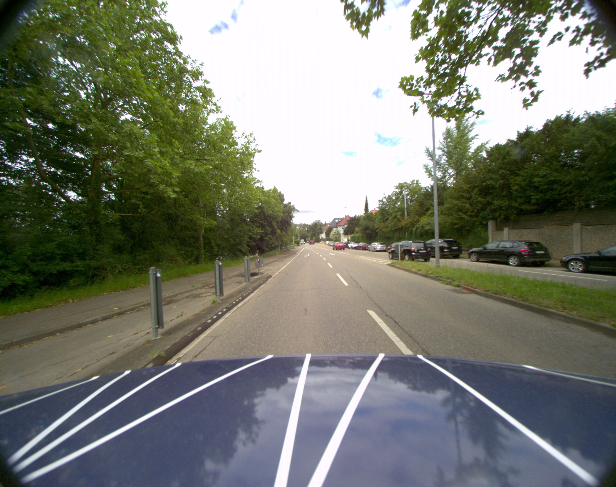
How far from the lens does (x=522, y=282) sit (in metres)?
6.78

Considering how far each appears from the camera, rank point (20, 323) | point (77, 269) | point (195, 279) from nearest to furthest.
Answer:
point (20, 323)
point (77, 269)
point (195, 279)

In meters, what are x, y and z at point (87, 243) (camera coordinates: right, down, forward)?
(-9.06, -0.11, 8.84)

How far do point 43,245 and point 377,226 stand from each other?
35.1 m

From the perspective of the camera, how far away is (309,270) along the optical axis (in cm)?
1381

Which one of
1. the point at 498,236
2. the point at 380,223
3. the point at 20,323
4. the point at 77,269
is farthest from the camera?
the point at 380,223

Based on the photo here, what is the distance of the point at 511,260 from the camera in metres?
12.8

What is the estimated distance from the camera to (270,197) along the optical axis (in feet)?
77.0

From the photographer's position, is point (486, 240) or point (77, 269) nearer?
point (77, 269)

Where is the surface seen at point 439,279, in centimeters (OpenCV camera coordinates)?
(504, 131, 837)

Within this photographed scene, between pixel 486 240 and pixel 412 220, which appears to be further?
pixel 412 220

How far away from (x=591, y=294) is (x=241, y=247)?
21.4 meters

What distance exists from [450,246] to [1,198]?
79.8 feet

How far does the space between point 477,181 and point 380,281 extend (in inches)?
627

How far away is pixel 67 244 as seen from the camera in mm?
8446

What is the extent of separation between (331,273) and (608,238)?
14.6 meters

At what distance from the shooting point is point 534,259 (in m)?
12.0

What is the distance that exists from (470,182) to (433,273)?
48.6 ft

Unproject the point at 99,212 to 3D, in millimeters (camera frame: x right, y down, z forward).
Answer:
(-9691, -1547, 10019)

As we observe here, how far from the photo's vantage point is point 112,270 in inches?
372

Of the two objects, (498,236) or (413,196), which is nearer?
(498,236)

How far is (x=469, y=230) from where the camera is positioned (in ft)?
64.8

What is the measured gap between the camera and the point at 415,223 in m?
25.2
